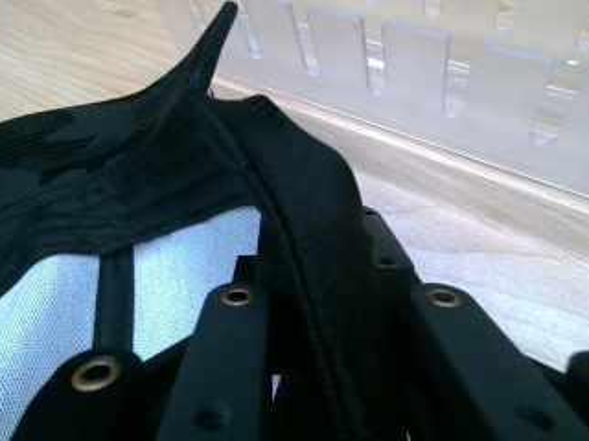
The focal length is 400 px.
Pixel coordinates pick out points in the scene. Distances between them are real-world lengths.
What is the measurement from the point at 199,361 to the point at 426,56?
0.523 ft

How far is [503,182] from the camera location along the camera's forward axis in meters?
0.198

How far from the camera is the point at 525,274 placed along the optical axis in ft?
0.574

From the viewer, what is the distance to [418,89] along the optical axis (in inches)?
7.31

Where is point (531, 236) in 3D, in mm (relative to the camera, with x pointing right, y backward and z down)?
(107, -183, 7)

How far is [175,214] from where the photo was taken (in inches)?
7.55

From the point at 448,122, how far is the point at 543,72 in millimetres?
49

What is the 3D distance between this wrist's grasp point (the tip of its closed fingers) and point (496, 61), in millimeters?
107

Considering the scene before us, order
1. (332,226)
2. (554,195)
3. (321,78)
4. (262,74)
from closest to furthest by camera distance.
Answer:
(332,226)
(554,195)
(321,78)
(262,74)

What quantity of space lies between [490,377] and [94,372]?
5.8 cm

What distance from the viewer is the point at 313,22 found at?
189mm

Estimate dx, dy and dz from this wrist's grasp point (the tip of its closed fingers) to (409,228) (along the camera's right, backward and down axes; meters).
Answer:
(0.049, -0.081, -0.002)

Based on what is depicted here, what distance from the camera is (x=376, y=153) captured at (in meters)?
0.218

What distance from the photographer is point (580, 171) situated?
175 millimetres

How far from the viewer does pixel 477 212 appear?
0.631 ft

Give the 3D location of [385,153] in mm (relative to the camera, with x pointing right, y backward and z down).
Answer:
(49, -217, -36)

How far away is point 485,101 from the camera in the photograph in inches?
6.80

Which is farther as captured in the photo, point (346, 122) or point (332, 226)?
point (346, 122)

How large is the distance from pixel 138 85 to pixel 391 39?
0.617 ft

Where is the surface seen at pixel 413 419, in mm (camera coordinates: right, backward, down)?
(19, -63, 31)

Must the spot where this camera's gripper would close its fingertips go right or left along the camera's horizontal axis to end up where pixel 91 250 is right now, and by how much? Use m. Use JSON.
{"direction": "left", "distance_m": 0.105}

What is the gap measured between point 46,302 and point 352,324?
0.161 m

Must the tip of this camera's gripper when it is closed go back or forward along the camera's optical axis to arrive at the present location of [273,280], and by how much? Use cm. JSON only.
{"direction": "back", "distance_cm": 3.0}

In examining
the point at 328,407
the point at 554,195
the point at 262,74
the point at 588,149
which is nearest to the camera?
the point at 328,407

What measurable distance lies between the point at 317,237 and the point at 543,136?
0.138 m

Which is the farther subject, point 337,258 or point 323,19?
point 323,19

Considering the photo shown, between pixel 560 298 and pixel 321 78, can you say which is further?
pixel 321 78
